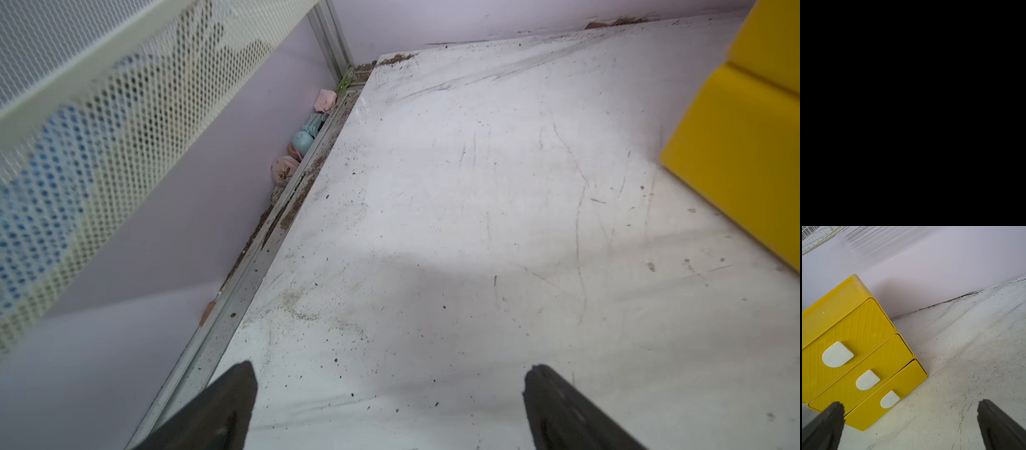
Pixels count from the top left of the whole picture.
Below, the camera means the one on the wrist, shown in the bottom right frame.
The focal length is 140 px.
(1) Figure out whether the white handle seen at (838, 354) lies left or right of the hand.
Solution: left
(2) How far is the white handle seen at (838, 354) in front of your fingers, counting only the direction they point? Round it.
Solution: 4 in
